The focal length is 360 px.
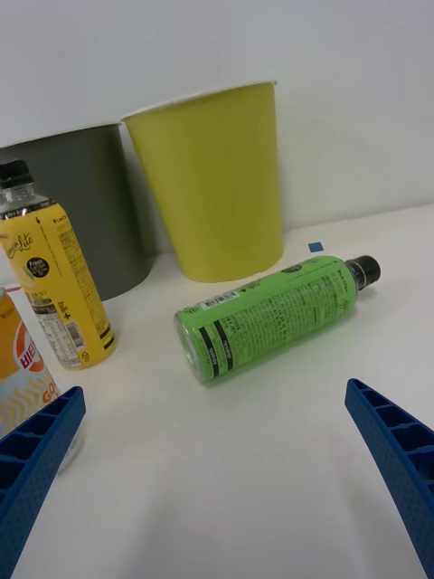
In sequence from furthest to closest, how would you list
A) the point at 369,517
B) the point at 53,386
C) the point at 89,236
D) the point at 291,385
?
the point at 89,236 > the point at 291,385 > the point at 53,386 > the point at 369,517

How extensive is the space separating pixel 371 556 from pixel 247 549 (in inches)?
2.38

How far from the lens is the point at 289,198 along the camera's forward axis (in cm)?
61.8

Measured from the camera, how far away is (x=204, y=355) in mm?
278

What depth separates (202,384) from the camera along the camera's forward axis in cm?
30.9

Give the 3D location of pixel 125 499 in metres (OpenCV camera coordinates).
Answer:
(-0.058, 0.133, 0.224)

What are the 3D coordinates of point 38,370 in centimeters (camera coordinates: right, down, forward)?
(-11.9, 5.4, 23.6)

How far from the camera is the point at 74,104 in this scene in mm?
567

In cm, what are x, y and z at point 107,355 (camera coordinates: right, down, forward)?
(-11.6, 7.0, 37.9)

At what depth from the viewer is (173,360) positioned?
35.0 centimetres

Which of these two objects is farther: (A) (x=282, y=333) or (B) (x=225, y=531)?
(A) (x=282, y=333)

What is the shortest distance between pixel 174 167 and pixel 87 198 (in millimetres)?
127

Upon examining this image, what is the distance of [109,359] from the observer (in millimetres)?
377

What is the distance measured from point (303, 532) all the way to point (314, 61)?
0.579 metres

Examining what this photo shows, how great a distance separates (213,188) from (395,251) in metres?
0.252

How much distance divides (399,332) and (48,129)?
60.3 cm

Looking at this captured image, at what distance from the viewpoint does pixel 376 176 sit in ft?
1.930

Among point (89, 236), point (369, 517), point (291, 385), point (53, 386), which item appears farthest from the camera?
point (89, 236)

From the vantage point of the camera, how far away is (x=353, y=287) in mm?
320

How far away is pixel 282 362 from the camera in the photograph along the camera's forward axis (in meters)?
0.313

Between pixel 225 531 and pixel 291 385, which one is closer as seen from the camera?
pixel 225 531

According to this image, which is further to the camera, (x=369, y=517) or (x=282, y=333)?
(x=282, y=333)

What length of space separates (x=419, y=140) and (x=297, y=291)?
0.430 metres
